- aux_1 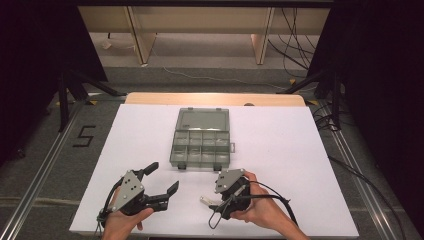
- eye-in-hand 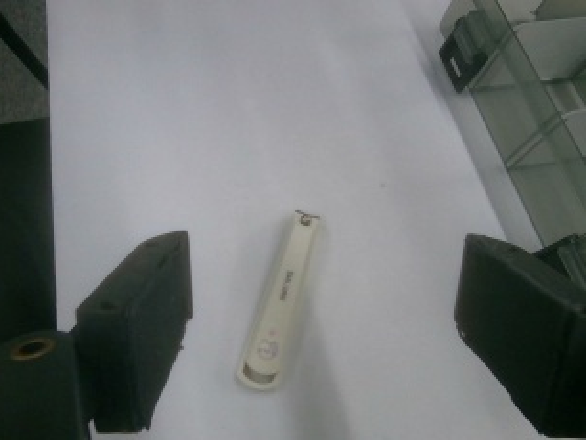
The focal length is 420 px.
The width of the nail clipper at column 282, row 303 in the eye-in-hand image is 13 millimeters.
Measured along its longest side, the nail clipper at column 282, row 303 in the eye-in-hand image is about 69 millimeters.
